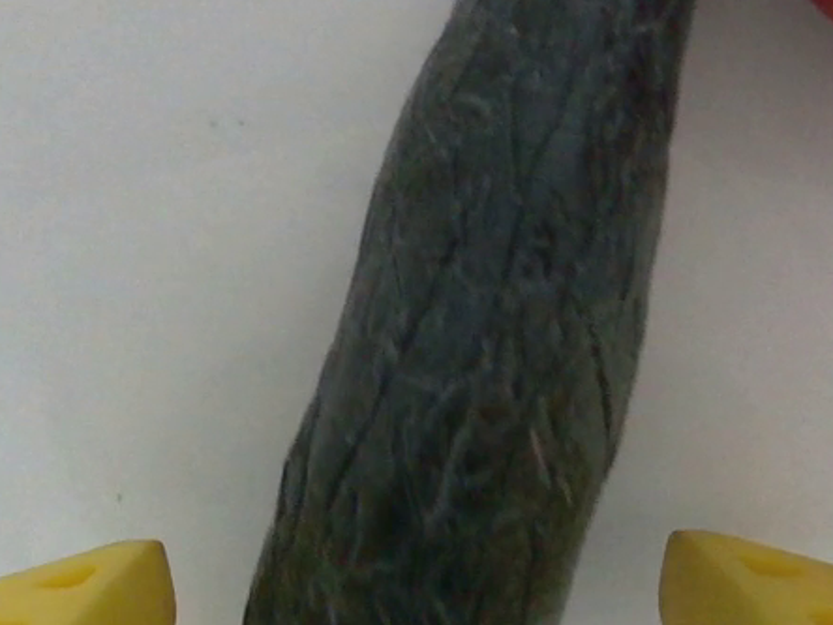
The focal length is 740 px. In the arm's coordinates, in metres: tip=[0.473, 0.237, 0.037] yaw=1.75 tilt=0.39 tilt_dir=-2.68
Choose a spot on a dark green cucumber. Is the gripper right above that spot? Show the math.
Dark green cucumber: at (501, 333)
Where the gripper would land: (417, 572)
Gap right in the picture ≈ 0.010 m
Gap up in the picture ≈ 0.034 m
Picture right, in the arm's axes = (cos(yaw), sin(yaw)) = (cos(1.75), sin(1.75)) = (-0.178, 0.984)
Picture up, in the arm's axes = (-sin(yaw), cos(yaw)) = (-0.984, -0.178)
Move = gap right * picture right + gap up * picture up = 0.010 * (-0.178, 0.984) + 0.034 * (-0.984, -0.178) = (-0.035, 0.004) m
Target = tip + move = (0.473, 0.237) + (-0.035, 0.004) = (0.438, 0.241) m
Distance to move = sqrt((-0.035)^2 + 0.004^2) = 0.035 m
Lined up (within 0.02 m)? 0.035 >= 0.02, so no
